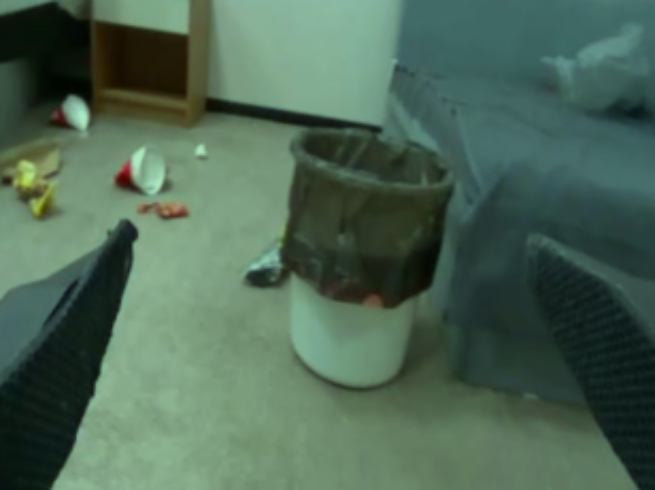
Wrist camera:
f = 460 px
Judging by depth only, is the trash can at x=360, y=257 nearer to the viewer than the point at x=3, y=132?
yep
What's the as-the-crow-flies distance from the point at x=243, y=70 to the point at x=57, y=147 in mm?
922mm
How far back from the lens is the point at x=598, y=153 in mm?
798mm
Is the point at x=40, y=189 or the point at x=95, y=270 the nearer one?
the point at x=95, y=270
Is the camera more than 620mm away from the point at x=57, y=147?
yep
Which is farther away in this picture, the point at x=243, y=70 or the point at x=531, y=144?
the point at x=243, y=70
